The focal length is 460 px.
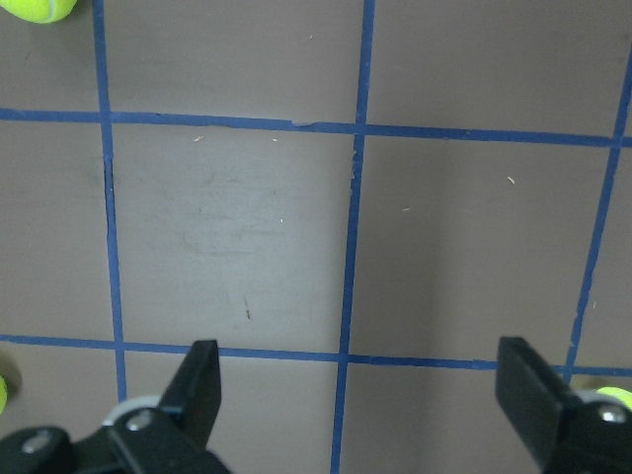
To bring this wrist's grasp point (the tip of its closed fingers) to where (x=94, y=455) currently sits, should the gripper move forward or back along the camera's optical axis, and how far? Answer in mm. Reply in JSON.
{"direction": "back", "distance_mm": 63}

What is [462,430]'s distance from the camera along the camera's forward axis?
512 mm

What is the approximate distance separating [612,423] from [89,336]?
0.508 m

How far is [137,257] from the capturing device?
46.8 centimetres

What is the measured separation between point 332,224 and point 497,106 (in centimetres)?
18.8

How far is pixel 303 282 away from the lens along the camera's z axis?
1.546ft

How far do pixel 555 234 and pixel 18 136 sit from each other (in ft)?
1.731

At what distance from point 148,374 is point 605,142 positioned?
1.699 ft

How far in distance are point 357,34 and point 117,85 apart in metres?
0.225

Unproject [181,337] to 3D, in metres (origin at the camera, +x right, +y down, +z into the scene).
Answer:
(-0.151, 0.108, 0.490)

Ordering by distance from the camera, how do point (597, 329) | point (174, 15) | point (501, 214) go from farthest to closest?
point (597, 329)
point (501, 214)
point (174, 15)

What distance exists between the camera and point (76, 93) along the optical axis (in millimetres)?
427

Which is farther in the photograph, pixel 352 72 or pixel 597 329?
pixel 597 329

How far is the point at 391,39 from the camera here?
1.348ft

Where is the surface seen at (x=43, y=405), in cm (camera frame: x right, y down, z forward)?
(-31.3, 19.0, 51.5)

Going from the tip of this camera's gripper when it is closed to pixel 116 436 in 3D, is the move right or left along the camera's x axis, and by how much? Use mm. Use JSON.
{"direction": "left", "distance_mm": 54}

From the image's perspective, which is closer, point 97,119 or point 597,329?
point 97,119

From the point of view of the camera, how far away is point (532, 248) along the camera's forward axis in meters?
0.458

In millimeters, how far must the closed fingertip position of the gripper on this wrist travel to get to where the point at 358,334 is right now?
333

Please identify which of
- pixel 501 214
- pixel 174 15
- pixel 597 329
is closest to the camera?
pixel 174 15

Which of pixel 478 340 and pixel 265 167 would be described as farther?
pixel 478 340

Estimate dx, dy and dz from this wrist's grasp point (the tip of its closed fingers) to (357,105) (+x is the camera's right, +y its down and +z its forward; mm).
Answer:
(20, -159, 266)

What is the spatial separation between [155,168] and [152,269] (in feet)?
0.338

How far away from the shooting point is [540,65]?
41.4cm

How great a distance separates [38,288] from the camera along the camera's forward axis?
1.570 feet

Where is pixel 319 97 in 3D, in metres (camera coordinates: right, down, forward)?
(-0.004, -0.127, 0.424)

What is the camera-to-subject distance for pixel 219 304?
0.479 meters
